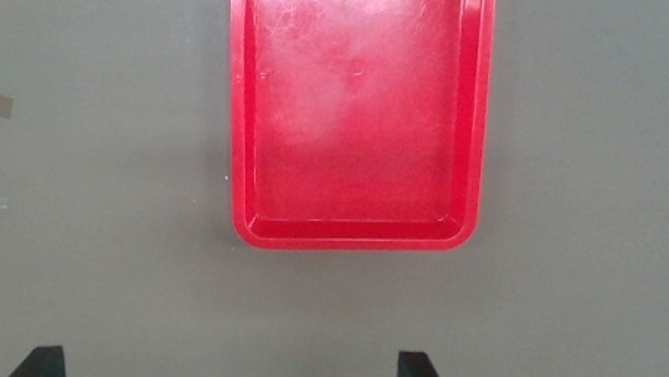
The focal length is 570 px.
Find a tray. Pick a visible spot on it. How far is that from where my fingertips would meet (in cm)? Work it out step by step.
Where the fingertips would meet: pixel (236, 363), depth ≈ 16.4 cm
Tray: pixel (362, 27), depth ≈ 59.3 cm
Ahead = object depth − fingertip depth = 59.3 − 16.4 = 42.9 cm
Right of the fingertips ≈ 10.4 cm
Down from the fingertips ≈ -19.6 cm
Distance = √(ahead² + right² + down²) = √(42.9² + 10.4² + (-19.6)²) = 48.3 cm
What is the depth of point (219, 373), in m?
0.679
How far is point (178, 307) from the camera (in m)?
0.662
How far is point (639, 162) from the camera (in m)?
0.618
